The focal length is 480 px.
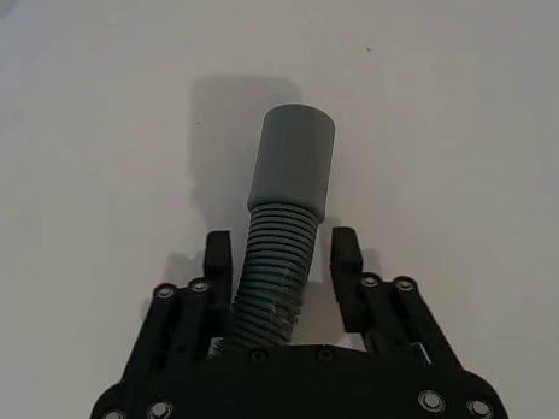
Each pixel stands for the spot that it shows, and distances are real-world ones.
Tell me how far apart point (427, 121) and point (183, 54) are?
102 millimetres

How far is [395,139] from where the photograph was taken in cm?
17.8

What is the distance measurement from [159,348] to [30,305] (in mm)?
60

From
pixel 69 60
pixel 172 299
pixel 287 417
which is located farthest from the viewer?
pixel 69 60

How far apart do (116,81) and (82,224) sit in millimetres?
62

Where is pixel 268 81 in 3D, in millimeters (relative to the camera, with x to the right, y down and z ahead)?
(-5, -52, 188)

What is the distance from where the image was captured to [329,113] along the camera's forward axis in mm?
182

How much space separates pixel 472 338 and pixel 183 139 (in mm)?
124

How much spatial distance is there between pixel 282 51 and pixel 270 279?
95 mm

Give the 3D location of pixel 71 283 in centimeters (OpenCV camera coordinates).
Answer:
(-7.3, 2.6, 16.4)

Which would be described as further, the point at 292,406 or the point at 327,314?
the point at 327,314

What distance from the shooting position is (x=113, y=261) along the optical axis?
0.168m

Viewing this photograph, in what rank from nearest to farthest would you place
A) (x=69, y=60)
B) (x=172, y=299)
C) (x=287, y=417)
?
(x=287, y=417)
(x=172, y=299)
(x=69, y=60)

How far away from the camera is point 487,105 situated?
0.593 ft

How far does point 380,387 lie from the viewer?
10.8 cm

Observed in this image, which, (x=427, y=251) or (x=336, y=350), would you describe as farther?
(x=427, y=251)

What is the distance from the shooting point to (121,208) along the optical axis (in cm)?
17.5

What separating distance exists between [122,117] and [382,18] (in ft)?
0.375

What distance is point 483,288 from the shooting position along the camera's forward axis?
0.160 m

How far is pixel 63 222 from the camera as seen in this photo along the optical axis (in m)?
0.173

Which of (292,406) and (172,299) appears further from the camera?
(172,299)

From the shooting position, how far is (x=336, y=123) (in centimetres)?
18.1

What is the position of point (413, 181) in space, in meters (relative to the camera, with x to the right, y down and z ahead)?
(0.048, -0.010, 0.172)
